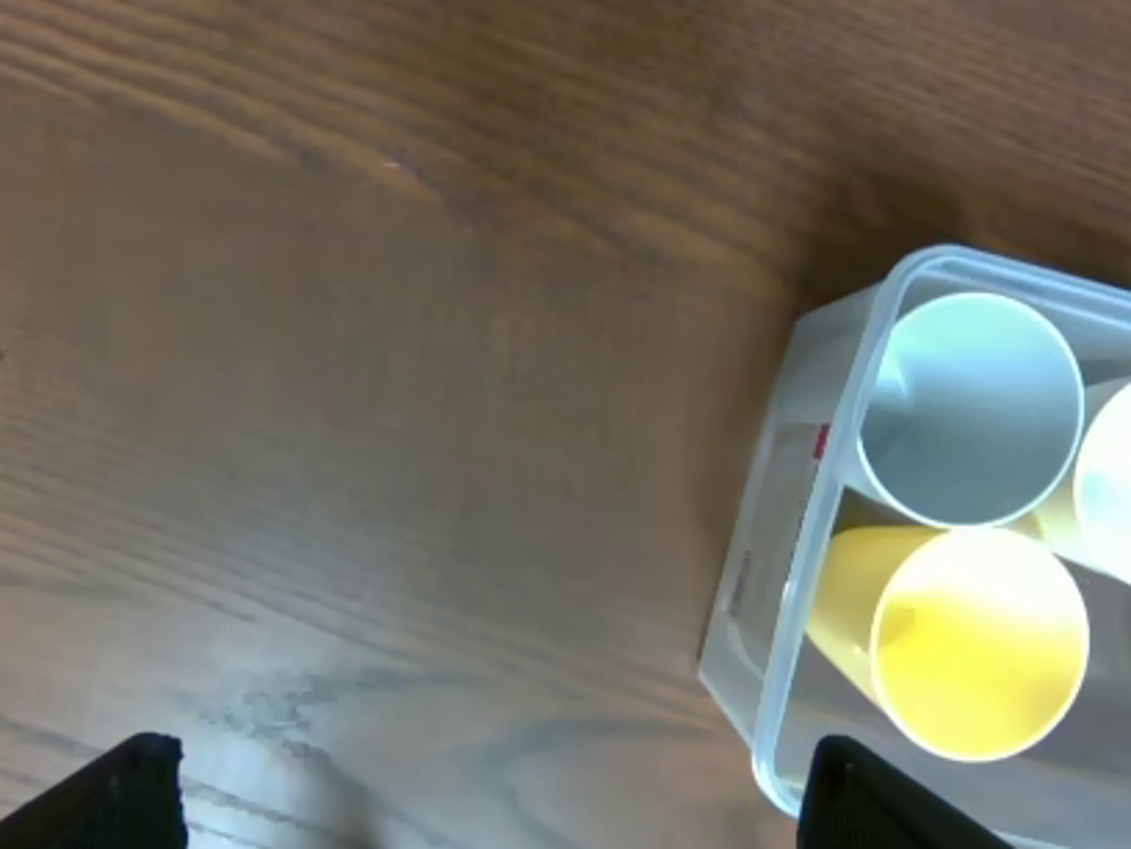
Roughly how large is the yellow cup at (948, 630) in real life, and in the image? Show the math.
Actual size ~ 7.5 cm
Edge pixels: (948, 532), (948, 759)
Size in the image = 759 - 532 = 227 px
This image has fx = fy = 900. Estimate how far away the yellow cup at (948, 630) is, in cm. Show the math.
Depth = focal length * actual size / size in the image = 900 * 7.5 / 227 = 29.7 cm
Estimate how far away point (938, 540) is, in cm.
28.9
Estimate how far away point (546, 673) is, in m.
0.372
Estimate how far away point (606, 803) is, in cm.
37.8
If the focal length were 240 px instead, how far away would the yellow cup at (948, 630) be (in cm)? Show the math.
Depth = focal length * actual size / size in the image = 240 * 7.5 / 227 = 7.9 cm
